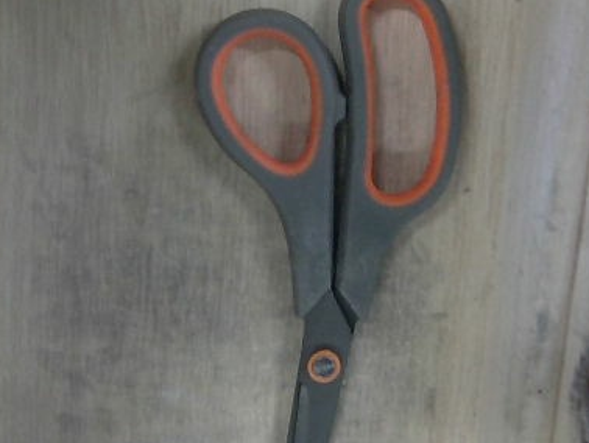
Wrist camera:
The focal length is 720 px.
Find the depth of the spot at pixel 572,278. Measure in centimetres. 19.1
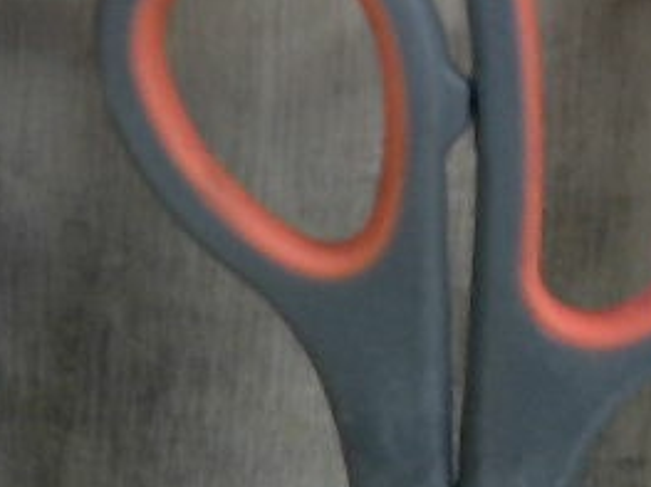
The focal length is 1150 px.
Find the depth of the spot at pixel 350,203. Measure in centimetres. 19.3
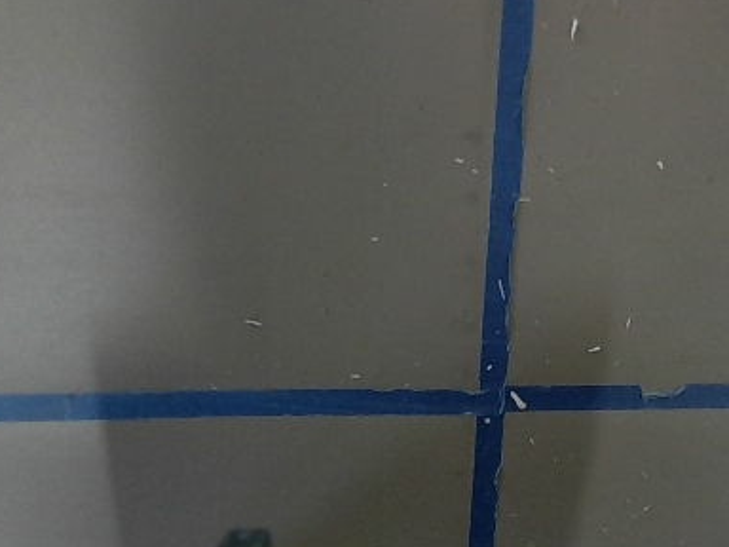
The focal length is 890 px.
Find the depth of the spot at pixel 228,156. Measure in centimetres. 28.2
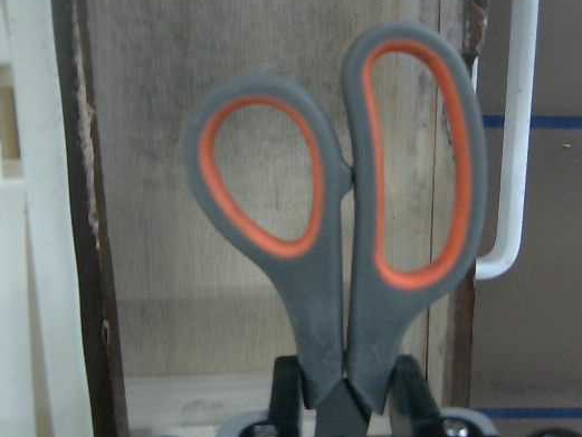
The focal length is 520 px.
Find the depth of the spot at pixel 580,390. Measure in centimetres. 43.7
